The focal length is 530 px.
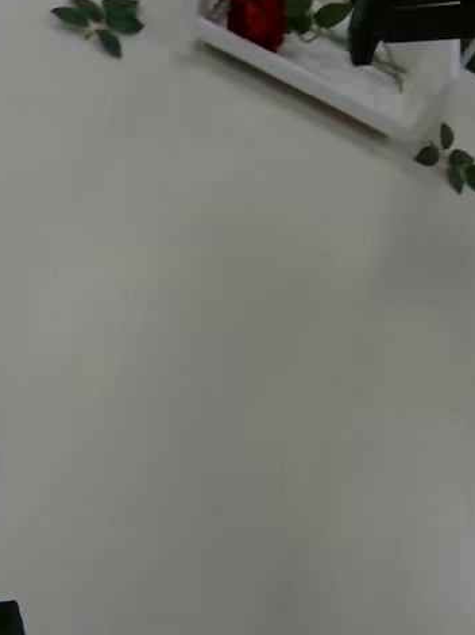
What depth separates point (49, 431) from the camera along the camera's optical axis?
365 millimetres

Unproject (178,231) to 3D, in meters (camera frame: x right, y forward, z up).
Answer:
(-0.056, 0.521, 0.082)

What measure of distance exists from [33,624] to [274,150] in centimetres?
54.9

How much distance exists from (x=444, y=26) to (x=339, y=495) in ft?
1.095

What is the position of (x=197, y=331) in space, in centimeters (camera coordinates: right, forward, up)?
(-3.4, 45.7, -1.3)

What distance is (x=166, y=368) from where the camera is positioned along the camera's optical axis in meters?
0.425

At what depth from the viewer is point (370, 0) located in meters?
0.291

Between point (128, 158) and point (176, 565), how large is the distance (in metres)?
0.399

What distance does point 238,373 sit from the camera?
44.5 cm

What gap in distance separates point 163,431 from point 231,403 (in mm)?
62

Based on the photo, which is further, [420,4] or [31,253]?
[31,253]

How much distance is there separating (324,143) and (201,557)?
549 mm

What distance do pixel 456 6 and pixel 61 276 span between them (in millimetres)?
341

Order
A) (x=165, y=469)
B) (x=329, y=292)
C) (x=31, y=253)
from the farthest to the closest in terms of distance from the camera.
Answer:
(x=329, y=292)
(x=31, y=253)
(x=165, y=469)

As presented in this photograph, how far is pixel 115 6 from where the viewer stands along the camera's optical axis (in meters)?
0.720

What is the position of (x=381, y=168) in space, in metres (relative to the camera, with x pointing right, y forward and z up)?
(0.194, 0.720, 0.201)

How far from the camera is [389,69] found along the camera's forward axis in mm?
885

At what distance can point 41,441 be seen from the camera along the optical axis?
359mm

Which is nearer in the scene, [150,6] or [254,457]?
[254,457]

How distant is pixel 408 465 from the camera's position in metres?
0.446

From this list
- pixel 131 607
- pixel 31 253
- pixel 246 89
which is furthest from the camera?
pixel 246 89

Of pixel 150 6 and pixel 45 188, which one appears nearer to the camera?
pixel 45 188

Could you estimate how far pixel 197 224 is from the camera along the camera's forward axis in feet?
1.755
